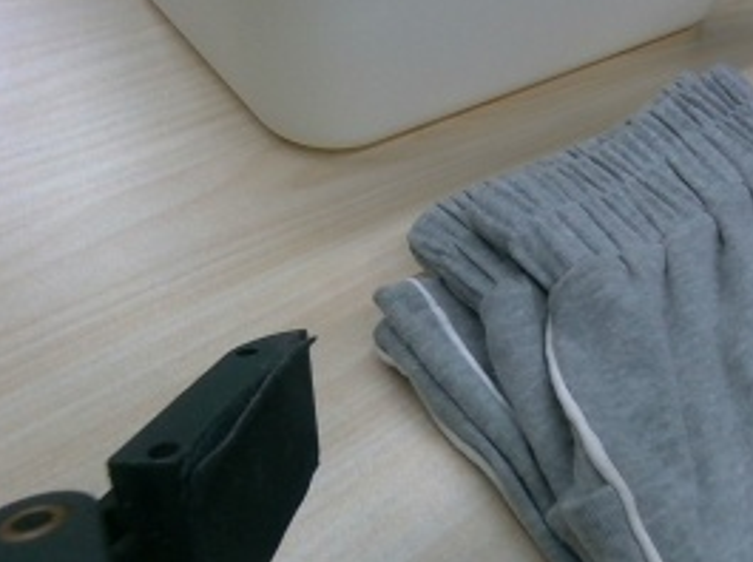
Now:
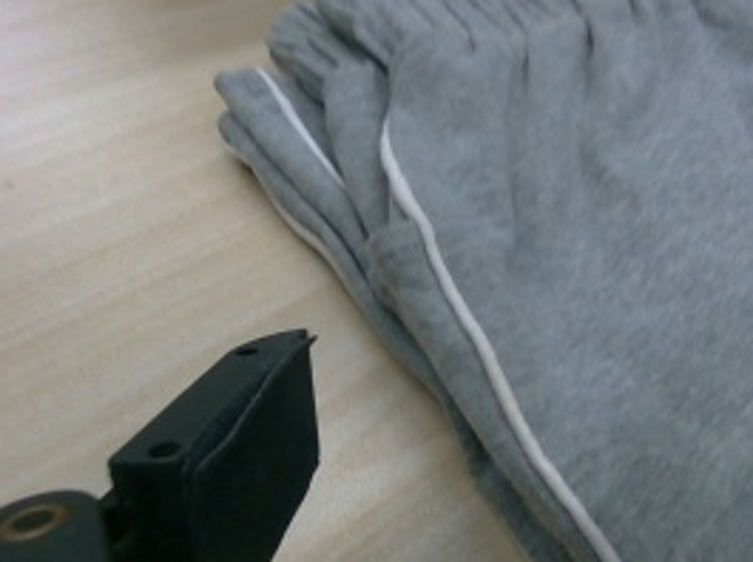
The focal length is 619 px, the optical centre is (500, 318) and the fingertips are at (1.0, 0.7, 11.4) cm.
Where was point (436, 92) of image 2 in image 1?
[605, 328]
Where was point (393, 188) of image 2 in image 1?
[579, 439]
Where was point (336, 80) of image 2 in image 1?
[498, 301]
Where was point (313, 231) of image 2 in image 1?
[477, 450]
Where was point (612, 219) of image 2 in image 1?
out of view
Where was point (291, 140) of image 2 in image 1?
[453, 359]
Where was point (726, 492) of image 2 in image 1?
out of view
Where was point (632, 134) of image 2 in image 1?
out of view
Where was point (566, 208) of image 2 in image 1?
[722, 429]
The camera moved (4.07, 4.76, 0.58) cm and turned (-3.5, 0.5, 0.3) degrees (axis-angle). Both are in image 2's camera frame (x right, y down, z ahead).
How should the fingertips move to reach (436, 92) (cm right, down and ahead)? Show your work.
Match in image 1: (605, 328)
Lens distortion: small
With the camera's turn undone = (605, 328) rotated by (3.5, -0.5, -0.3) degrees = (599, 290)
Parallax in y = 290 - 92 = 198 px
Pixels from centre = 290 - 318 = -28 px
Depth = (focal length * move down - pixels from centre * move ahead) / parallax = (619 * 4.76 - (-28) * 0.58) / 198 = (2946.44 - (-16.24)) / 198 = 2962.68 / 198 = 15.0 cm
Right of the camera = (x - centre x) * depth / focal length = (436 - 500) * 15.0 / 619 = -1.6 cm
Down from the camera = (y - centre y) * depth / focal length = (92 - 318) * 15.0 / 619 = -5.5 cm
From the fingertips = (right, down, depth) - fingertips = (-1.6, -5.5, 15.0) - (1.0, 0.7, 11.4) = (-2.6, -6.2, 3.6) cm
Between the fingers? no
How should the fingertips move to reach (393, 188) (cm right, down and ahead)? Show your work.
Match in image 1: (579, 439)
Lens distortion: small
With the camera's turn undone = (579, 439) rotated by (3.5, -0.5, -0.3) degrees = (573, 400)
Parallax in y = 400 - 188 = 212 px
Pixels from centre = 400 - 318 = 82 px
Depth = (focal length * move down - pixels from centre * move ahead) / parallax = (619 * 4.76 - 82 * 0.58) / 212 = (2946.44 - 47.56) / 212 = 2898.88 / 212 = 13.7 cm
Right of the camera = (x - centre x) * depth / focal length = (393 - 500) * 13.7 / 619 = -2.4 cm
Down from the camera = (y - centre y) * depth / focal length = (188 - 318) * 13.7 / 619 = -2.9 cm
From the fingertips = (right, down, depth) - fingertips = (-2.4, -2.9, 13.7) - (1.0, 0.7, 11.4) = (-3.4, -3.6, 2.3) cm
Between the fingers? no
